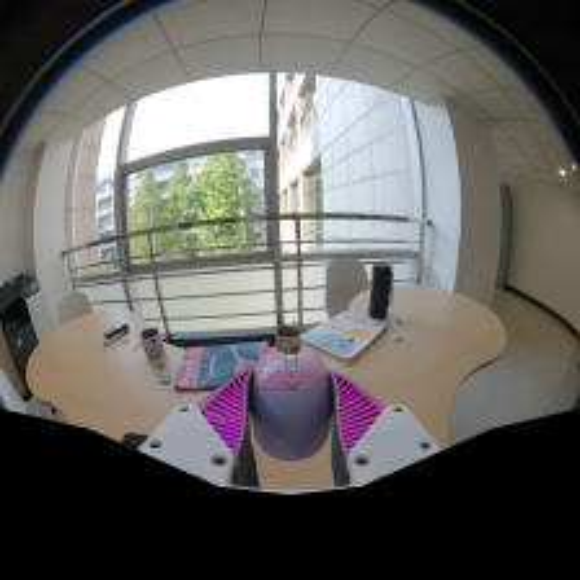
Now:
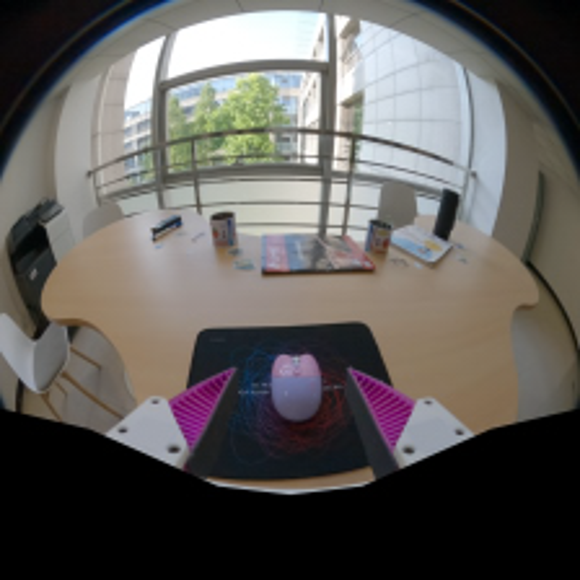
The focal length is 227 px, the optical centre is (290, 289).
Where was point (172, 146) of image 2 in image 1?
[133, 237]
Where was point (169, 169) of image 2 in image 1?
[132, 260]
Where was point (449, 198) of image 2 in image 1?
[379, 275]
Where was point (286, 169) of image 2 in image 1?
[239, 260]
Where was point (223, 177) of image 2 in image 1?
[181, 270]
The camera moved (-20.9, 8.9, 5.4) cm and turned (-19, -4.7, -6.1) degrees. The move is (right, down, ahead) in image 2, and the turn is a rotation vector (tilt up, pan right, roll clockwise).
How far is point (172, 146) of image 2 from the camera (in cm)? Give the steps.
In image 1: (133, 237)
Lens distortion: too large to triangulate
Depth by eye ≈ 147.5 cm
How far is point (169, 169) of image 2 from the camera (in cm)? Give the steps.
In image 1: (132, 260)
Lens distortion: too large to triangulate
Depth by eye ≈ 165.1 cm
